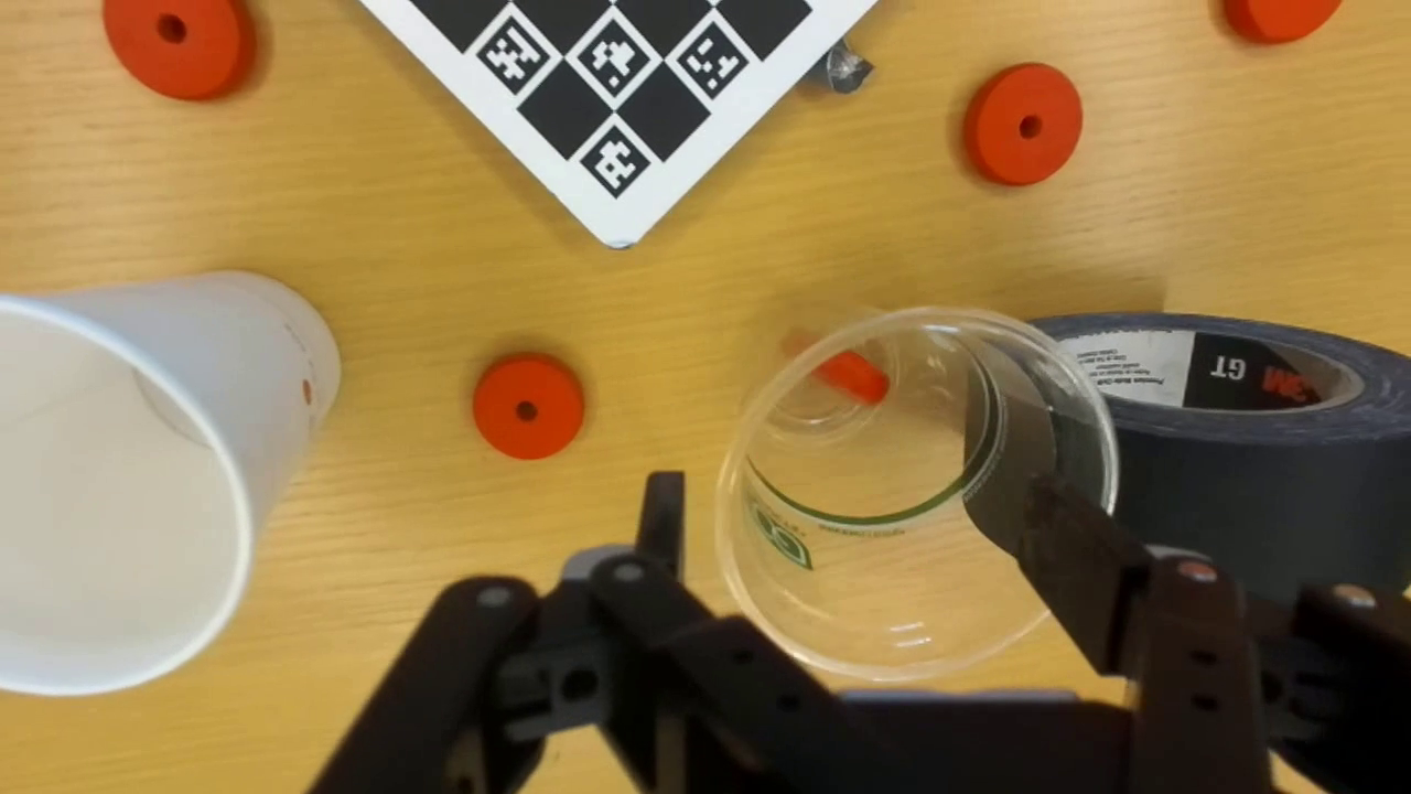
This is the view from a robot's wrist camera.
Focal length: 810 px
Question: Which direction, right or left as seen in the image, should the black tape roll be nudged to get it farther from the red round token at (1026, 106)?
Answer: right

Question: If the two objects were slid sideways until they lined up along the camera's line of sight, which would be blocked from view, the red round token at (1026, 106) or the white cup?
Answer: the red round token

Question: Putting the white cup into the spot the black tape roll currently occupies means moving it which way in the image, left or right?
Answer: right

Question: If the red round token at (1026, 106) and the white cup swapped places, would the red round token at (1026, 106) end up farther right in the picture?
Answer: no

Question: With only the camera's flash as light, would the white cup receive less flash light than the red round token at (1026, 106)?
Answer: no

